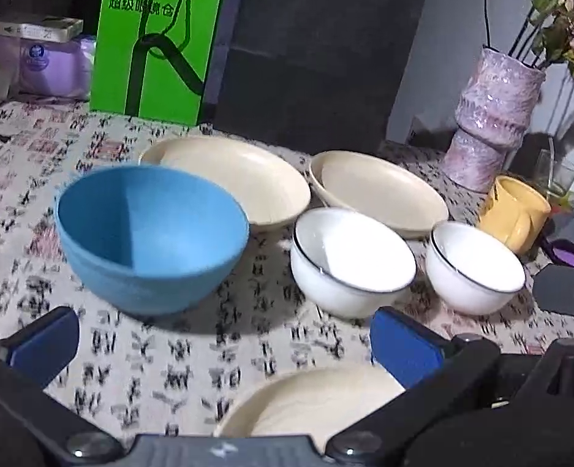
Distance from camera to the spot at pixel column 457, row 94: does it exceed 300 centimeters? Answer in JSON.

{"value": false}

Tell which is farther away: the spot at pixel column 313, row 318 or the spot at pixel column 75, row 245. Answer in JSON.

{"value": "spot at pixel column 313, row 318"}

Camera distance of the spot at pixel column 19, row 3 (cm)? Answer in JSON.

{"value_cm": 224.0}

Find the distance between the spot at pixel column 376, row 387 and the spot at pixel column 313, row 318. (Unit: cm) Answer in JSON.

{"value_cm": 9.5}

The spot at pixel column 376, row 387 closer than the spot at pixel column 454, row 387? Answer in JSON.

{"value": false}

